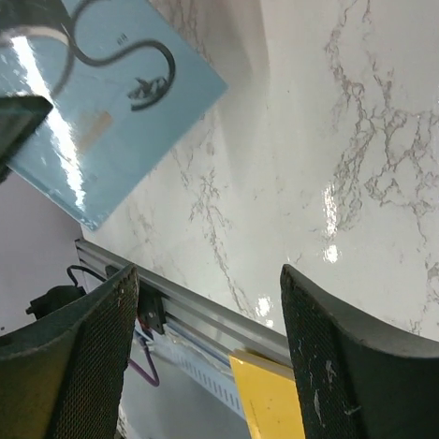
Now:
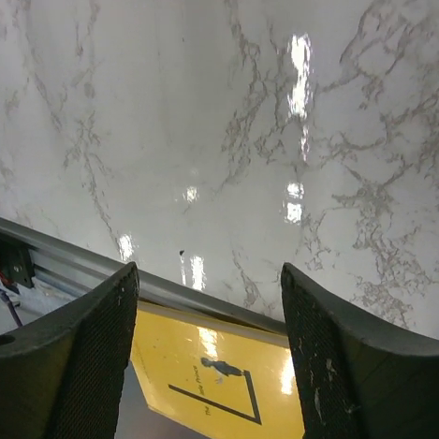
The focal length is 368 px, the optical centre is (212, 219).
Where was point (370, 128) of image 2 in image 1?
out of view
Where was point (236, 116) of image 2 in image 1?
[344, 158]
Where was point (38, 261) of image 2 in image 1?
[169, 309]
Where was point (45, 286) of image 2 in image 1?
[173, 334]
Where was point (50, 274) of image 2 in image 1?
[177, 322]
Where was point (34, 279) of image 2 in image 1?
[165, 326]
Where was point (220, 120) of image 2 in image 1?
[328, 163]
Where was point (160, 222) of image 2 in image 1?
[273, 272]
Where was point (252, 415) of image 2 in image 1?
out of view
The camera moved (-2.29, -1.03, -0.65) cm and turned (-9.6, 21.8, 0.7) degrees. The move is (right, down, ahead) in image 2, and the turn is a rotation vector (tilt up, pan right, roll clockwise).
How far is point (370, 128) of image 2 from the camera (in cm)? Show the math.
Match in image 1: out of view, so can't triangulate
Estimated depth ≈ 19.8 cm
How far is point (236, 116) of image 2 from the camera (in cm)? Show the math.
Match in image 1: (344, 158)
Lens distortion: small
Without the rotation = (344, 158) rotated by (9.6, -21.8, -0.7) degrees = (200, 96)
Shift in x = 200 - 236 = -36 px
Pixels from centre = 200 - 212 = -12 px
Depth = (focal length · move right - pixels from centre · move ahead) / shift = (368 · (-2.29) - (-12) · (-0.65)) / (-36) = (-842.72 - 7.8) / (-36) = -850.52 / (-36) = 23.6 cm
